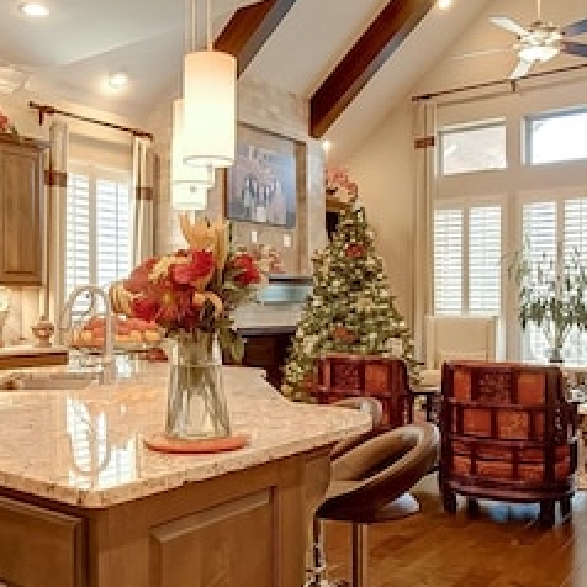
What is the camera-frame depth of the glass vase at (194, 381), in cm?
166.3
